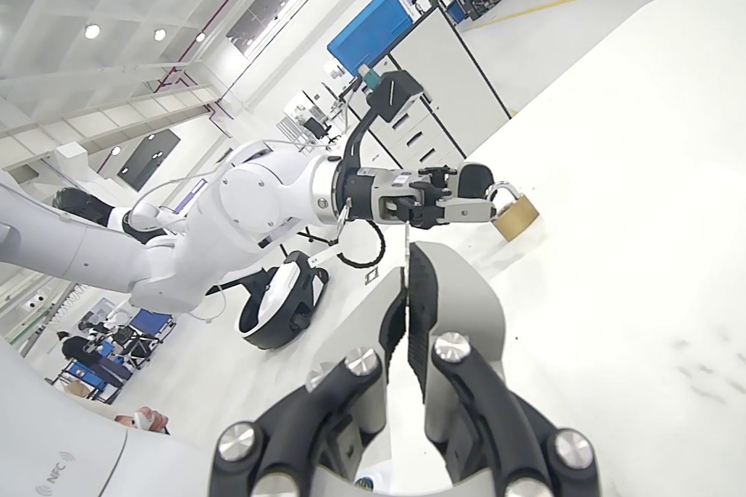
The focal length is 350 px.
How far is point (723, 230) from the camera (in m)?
0.214
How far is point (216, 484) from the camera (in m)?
0.061
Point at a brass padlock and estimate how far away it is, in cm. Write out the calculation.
Position in the image: (518, 215)
Edge pixels: (491, 221), (523, 195)
Size in pixels = √((523 − 491)² + (221 − 195)²) = 41 px
Actual size ≈ 3.9 cm
Distance = focal length × actual size / size in pixels = 350 × 3.9 / 41 = 33.3 cm
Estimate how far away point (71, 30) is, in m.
3.331
